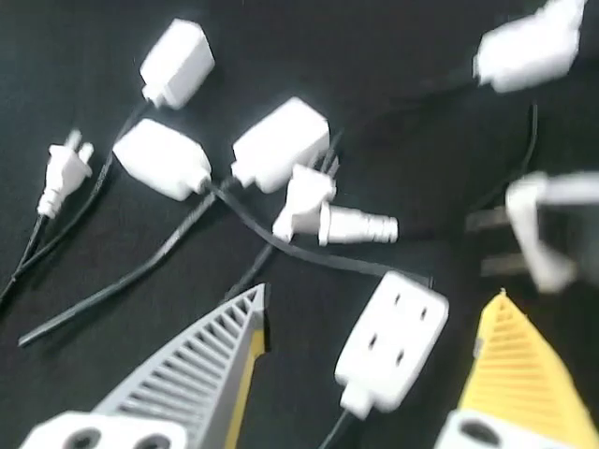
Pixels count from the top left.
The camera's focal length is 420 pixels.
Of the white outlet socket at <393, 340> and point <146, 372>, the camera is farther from the white outlet socket at <393, 340>.
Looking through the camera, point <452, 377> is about 18.4 cm away.
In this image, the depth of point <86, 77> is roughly 29.7 cm.
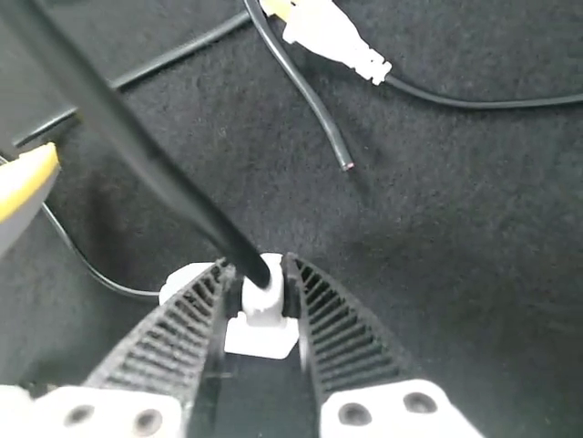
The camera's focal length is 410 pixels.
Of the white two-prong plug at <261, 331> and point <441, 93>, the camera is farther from point <441, 93>.
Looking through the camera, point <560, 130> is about 13.7 cm away.
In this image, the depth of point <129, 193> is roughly 18.6 cm.
